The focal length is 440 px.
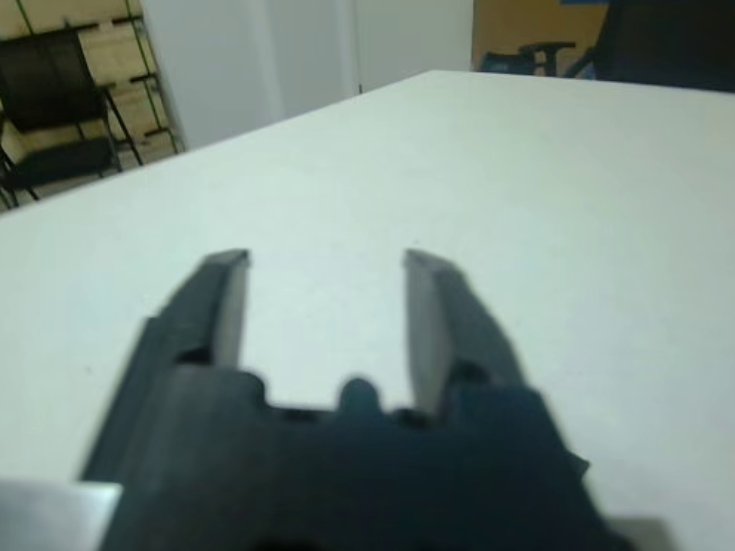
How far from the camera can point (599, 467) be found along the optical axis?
18.7 cm

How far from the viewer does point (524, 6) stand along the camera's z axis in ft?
7.096

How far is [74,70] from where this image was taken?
7.702ft

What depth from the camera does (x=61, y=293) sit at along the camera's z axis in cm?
33.7

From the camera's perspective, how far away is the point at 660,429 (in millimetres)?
200

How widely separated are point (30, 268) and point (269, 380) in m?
0.294

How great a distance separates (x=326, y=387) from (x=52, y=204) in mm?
480

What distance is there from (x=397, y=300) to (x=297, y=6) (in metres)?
3.294

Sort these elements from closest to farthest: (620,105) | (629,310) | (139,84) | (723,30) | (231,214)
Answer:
(629,310) < (231,214) < (620,105) < (723,30) < (139,84)

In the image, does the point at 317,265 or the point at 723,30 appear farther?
the point at 723,30

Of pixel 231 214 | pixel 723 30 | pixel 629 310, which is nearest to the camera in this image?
pixel 629 310

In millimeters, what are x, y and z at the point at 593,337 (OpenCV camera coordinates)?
(126, 35, 254)

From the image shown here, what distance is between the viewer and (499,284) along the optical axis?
305mm

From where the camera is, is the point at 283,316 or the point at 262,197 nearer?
the point at 283,316

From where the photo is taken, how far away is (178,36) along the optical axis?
2.670 meters

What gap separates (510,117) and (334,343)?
19.75 inches

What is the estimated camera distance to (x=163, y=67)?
2.688 meters

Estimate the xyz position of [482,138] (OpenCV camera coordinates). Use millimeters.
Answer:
(144, -173, 574)

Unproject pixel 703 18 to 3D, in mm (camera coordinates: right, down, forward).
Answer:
(909, -698, 1267)

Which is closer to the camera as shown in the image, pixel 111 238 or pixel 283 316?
pixel 283 316

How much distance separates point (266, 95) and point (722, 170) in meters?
3.099

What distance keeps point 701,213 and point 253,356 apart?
1.179 ft

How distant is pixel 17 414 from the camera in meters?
0.232
